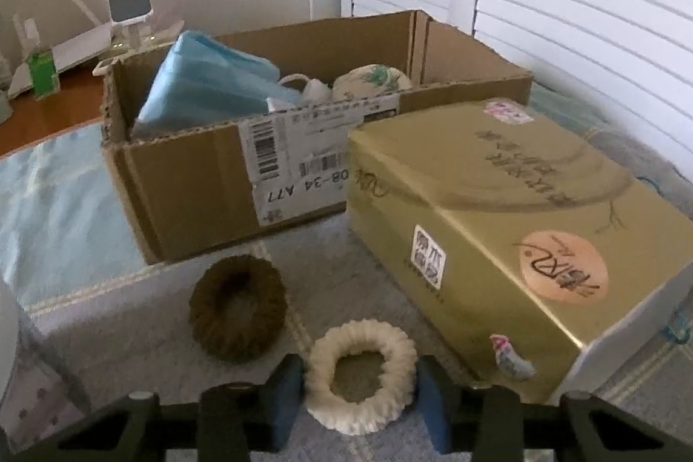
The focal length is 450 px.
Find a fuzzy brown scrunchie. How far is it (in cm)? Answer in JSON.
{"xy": [226, 339], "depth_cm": 16.6}
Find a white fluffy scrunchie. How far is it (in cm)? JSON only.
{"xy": [341, 416], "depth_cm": 14.4}
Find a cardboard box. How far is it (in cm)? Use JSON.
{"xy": [540, 257], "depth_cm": 12.8}
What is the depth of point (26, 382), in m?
0.116
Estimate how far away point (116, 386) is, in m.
0.160
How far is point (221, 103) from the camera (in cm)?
19.8
